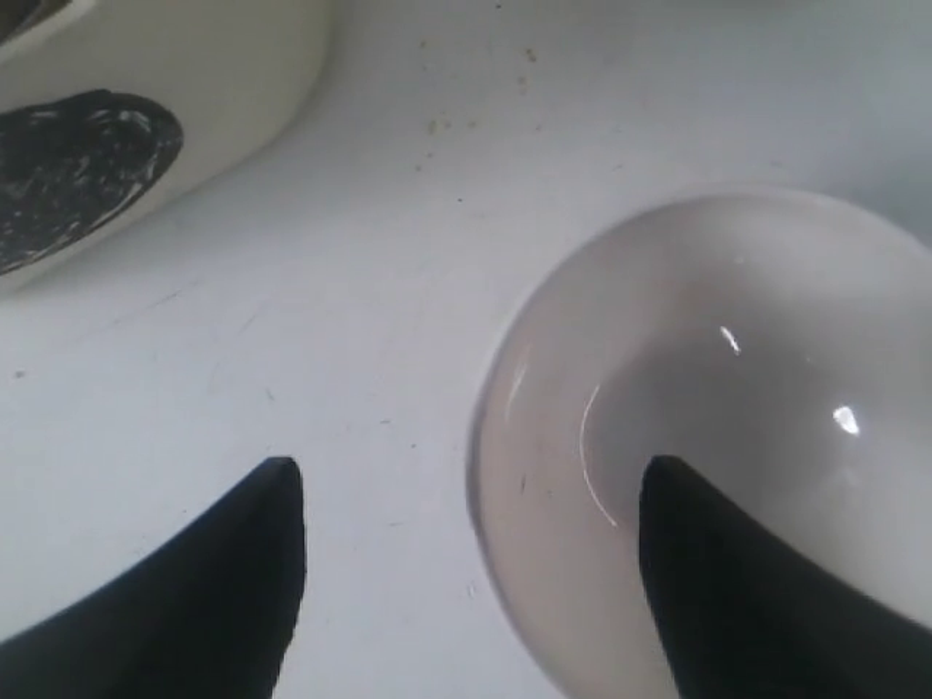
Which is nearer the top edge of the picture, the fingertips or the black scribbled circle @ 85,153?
The black scribbled circle @ 85,153
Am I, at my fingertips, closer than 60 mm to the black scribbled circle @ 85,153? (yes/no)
No
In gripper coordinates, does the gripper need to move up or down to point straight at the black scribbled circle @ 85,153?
Up
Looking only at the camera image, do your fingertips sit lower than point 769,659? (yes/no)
No
